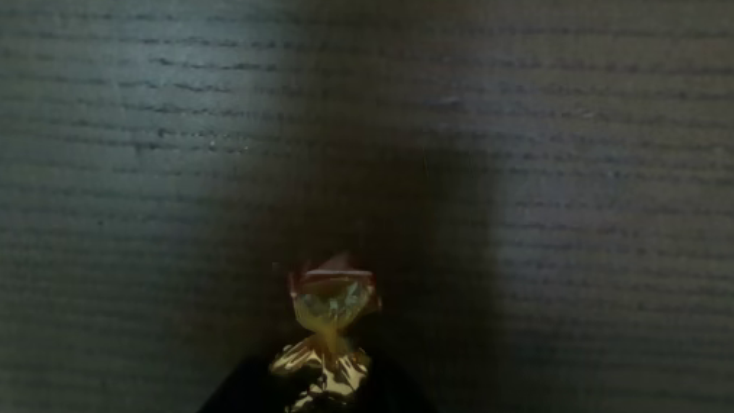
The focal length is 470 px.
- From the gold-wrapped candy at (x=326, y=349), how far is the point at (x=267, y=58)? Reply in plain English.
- Around 0.052 meters.
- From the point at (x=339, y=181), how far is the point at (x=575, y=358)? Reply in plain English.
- Around 0.059 meters.
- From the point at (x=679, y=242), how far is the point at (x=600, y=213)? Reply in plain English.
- Around 0.016 meters.
